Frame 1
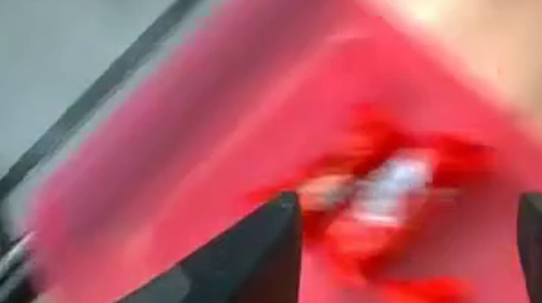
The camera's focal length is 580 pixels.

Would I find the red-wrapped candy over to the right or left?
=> right
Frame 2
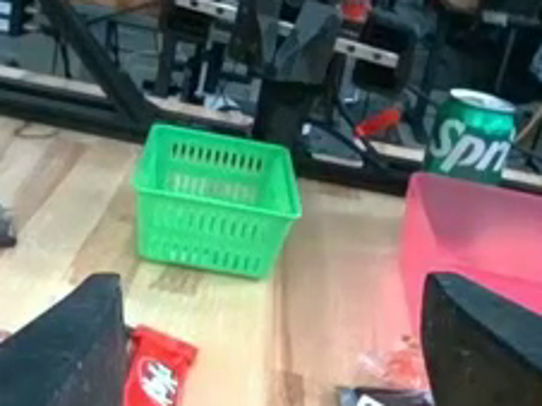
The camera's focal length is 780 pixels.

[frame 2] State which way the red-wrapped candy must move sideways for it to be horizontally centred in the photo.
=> right
